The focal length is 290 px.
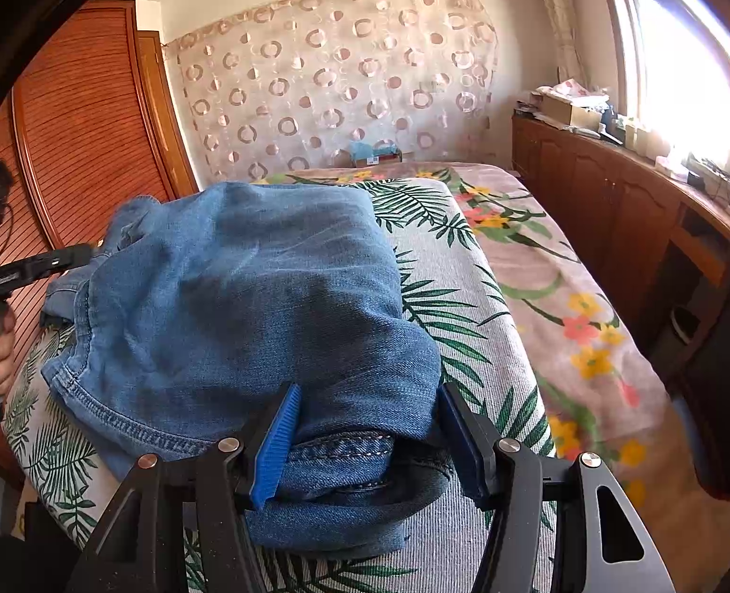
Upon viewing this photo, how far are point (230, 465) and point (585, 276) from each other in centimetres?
78.3

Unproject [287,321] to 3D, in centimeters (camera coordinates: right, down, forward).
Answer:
(-3.4, 1.1, 12.9)

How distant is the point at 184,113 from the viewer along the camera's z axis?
1.67 meters

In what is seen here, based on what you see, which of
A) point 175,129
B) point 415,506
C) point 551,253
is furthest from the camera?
point 175,129

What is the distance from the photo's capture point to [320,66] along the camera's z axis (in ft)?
5.04

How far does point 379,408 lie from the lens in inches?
3.71

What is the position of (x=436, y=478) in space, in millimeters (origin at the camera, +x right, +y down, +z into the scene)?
(25, 62, 89)

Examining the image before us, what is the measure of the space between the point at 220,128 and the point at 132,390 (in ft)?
7.58

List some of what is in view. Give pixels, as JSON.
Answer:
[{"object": "wooden cabinet", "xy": [623, 229]}, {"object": "wooden wardrobe", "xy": [81, 128]}]

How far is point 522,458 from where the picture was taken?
6.4 centimetres

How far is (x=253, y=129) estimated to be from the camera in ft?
5.93

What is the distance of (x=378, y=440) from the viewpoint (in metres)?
0.09

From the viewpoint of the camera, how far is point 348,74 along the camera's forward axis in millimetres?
1575

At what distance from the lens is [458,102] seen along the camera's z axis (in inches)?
63.51

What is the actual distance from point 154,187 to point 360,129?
1347mm

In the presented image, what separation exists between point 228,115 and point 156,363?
2.27 metres

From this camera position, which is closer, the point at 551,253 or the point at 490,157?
the point at 551,253

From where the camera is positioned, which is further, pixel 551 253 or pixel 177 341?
pixel 551 253
